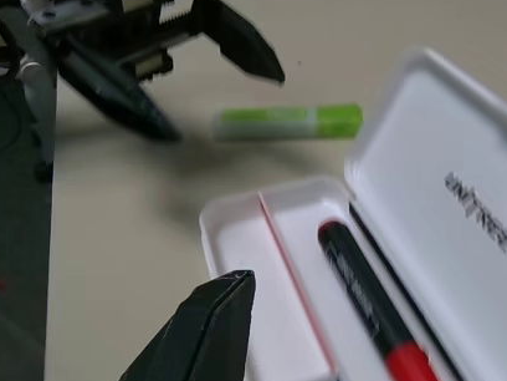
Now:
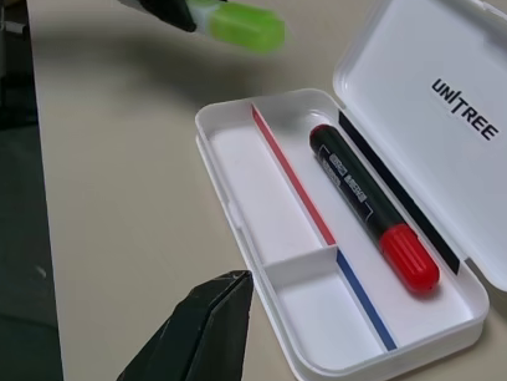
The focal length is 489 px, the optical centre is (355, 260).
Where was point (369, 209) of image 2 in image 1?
[376, 322]
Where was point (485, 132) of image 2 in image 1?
[501, 242]
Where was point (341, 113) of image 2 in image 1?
[351, 206]
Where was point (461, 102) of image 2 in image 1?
[474, 201]
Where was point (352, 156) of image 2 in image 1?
[360, 257]
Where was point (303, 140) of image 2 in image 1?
[311, 235]
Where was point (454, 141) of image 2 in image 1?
[468, 246]
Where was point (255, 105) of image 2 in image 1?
[262, 196]
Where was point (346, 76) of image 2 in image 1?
[357, 164]
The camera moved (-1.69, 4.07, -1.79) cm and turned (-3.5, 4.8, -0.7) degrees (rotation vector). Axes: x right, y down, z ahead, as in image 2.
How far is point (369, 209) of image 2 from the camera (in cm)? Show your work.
Same point in image 1: (376, 322)
Lens distortion: small
Without the rotation = (376, 322) rotated by (3.5, -4.8, 0.7) degrees = (334, 292)
Parallax in y = 292 − 209 = 83 px
Pixels from centre = 292 − 260 = 32 px
Depth = (focal length × move down − pixels from centre × move ahead) / parallax = (489 × 4.07 − 32 × (-1.79)) / 83 = (1990.23 − (-57.28)) / 83 = 2047.51 / 83 = 24.7 cm
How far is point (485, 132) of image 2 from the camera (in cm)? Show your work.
Same point in image 1: (501, 242)
Lens distortion: small
Without the rotation = (501, 242) rotated by (3.5, -4.8, 0.7) degrees = (458, 214)
Parallax in y = 214 − 132 = 82 px
Pixels from centre = 214 − 260 = -46 px
Depth = (focal length × move down − pixels from centre × move ahead) / parallax = (489 × 4.07 − (-46) × (-1.79)) / 82 = (1990.23 − 82.34) / 82 = 1907.89 / 82 = 23.3 cm
